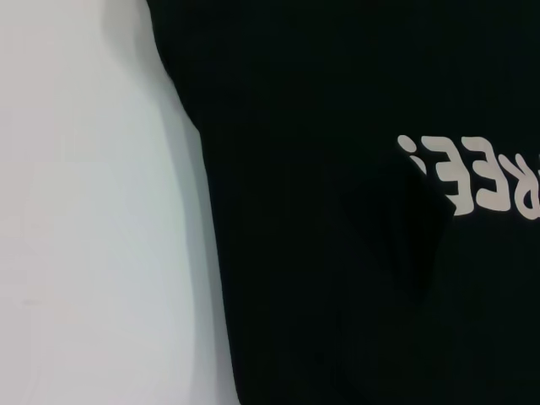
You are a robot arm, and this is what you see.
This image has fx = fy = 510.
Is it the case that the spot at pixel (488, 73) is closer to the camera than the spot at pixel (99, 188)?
nope
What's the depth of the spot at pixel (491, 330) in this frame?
11.7 inches
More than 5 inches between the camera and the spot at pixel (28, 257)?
yep
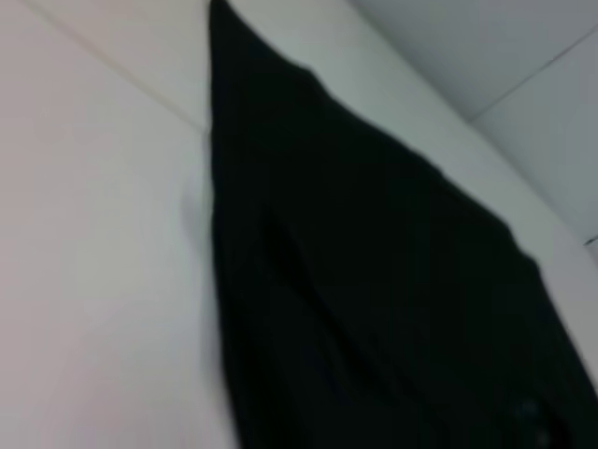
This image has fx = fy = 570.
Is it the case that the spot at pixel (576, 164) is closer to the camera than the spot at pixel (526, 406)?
nope
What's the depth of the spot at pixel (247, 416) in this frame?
9.1 inches
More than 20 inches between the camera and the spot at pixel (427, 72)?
yep
